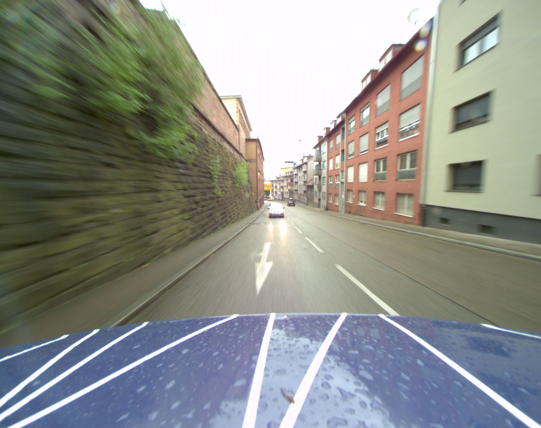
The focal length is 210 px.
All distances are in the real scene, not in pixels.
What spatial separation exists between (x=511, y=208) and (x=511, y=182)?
0.97 metres

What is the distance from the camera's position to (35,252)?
9.88ft

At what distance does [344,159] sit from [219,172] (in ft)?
61.9

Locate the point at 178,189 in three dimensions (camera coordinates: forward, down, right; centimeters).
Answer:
(779, -90, -339)

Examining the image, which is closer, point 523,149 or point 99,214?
point 99,214

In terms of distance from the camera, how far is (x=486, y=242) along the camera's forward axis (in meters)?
8.30

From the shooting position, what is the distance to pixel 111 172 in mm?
4657

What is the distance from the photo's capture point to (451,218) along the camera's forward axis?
10306 millimetres

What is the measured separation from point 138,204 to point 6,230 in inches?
108

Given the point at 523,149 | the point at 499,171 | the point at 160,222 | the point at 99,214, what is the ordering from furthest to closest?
1. the point at 499,171
2. the point at 523,149
3. the point at 160,222
4. the point at 99,214

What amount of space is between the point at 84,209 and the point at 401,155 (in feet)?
54.9

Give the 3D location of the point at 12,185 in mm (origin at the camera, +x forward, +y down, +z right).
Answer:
(2906, -395, -3496)

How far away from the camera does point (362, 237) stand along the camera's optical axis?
34.5 feet

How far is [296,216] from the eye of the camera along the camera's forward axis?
26073 mm

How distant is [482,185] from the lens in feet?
29.2

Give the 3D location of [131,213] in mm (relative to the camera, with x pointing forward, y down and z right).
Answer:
(5134, -26, -3347)

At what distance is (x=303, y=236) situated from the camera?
36.9 feet

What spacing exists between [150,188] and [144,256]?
6.52ft

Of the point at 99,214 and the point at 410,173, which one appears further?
the point at 410,173

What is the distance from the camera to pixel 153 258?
19.0 ft

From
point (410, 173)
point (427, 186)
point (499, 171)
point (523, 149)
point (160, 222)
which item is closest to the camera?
point (160, 222)

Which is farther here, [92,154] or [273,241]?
[273,241]

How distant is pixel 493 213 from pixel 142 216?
12357 mm
